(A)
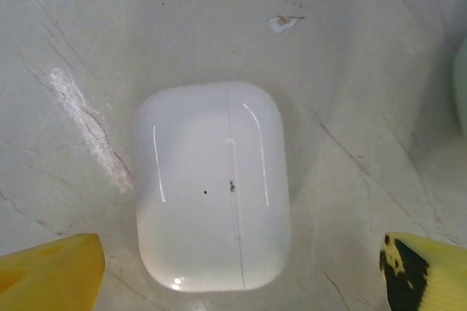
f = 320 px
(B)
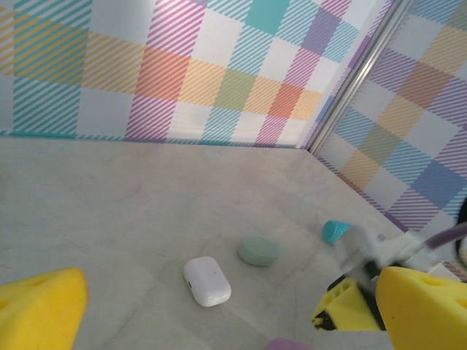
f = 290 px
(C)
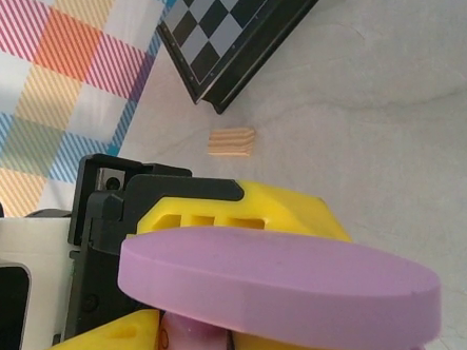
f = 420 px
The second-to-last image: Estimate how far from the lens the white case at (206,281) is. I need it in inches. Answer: 12.7in
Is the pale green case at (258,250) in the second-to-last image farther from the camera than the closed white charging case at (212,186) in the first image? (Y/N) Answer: Y
